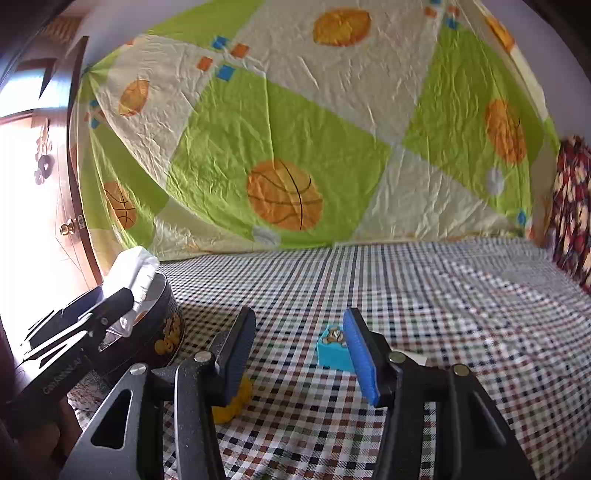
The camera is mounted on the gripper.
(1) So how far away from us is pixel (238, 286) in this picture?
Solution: 39.6cm
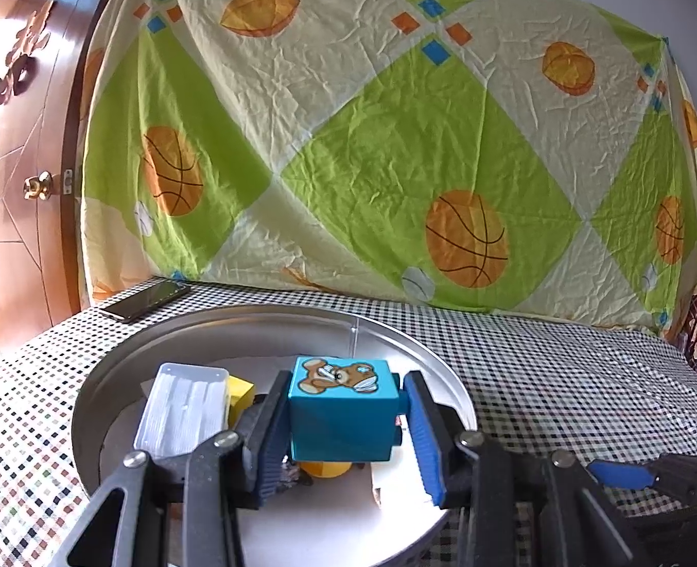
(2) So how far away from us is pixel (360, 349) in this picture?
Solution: 30.9cm
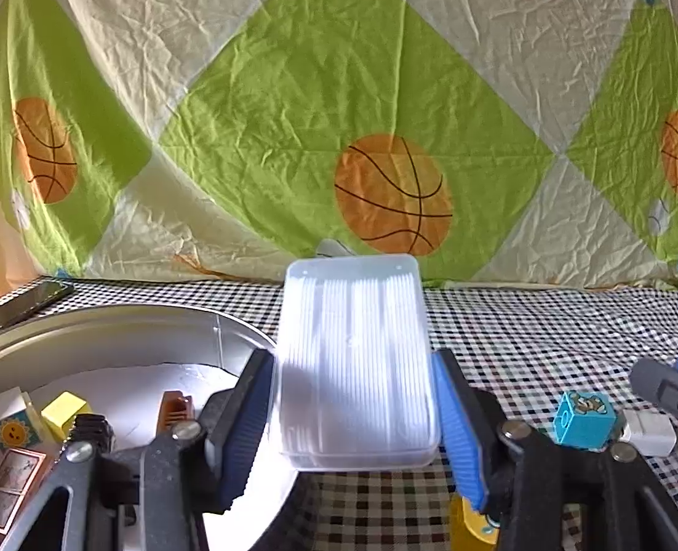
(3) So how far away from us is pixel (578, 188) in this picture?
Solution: 46.1cm
